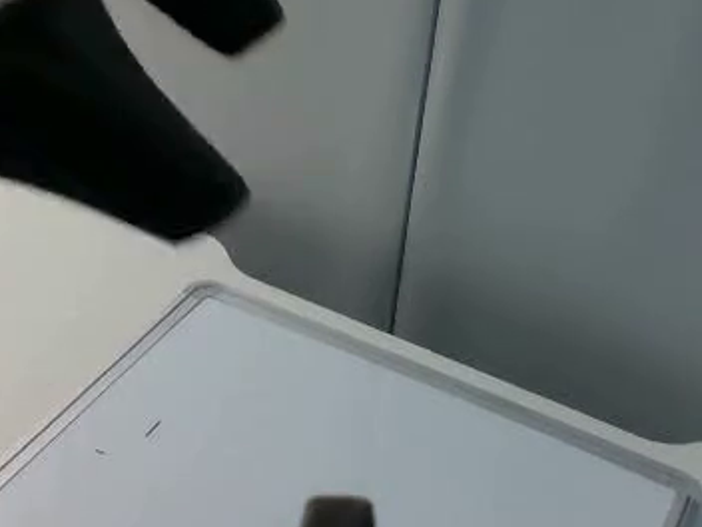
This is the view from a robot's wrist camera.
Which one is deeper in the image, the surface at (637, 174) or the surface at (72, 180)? My answer is the surface at (637, 174).
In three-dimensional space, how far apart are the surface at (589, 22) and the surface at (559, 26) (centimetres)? roughly 2.1 cm
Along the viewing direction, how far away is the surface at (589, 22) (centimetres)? It's roughly 77.3 cm from the lens.
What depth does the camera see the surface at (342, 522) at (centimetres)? Its depth is about 10.8 cm.
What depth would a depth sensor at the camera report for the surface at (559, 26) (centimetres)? Maybe 78.6 cm.
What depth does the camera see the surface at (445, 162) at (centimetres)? Maybe 88.8 cm.
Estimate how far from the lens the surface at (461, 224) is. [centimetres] That's 91.0 cm.
